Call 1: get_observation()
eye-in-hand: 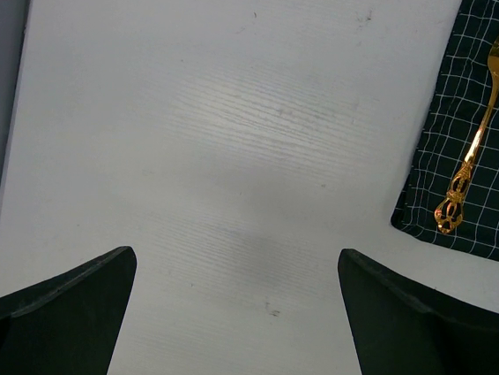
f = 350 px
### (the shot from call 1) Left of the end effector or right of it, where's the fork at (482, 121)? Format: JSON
{"result": "right"}

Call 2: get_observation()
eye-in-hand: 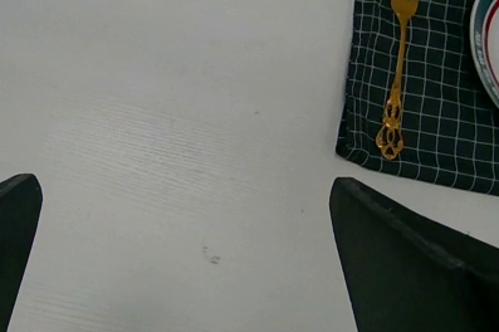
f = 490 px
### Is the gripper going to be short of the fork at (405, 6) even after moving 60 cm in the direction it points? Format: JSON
{"result": false}

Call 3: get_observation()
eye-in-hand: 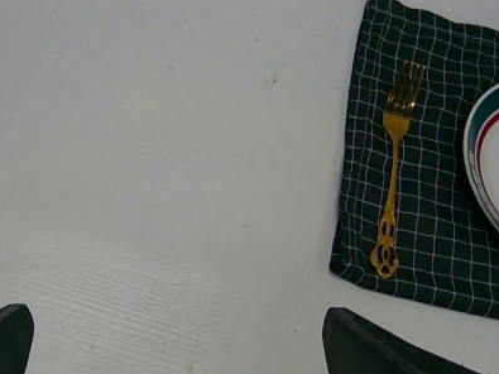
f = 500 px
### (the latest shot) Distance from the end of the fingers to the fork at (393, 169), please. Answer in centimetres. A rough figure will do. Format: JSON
{"result_cm": 35}

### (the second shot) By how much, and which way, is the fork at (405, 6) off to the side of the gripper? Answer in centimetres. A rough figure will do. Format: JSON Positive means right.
{"right_cm": 19}

